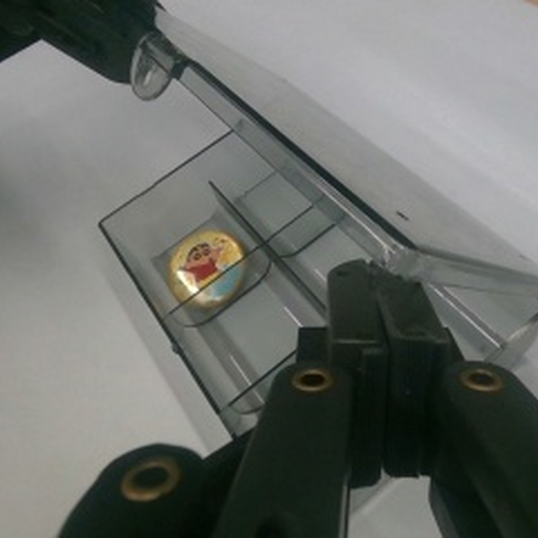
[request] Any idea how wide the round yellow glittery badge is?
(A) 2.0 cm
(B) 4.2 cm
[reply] B
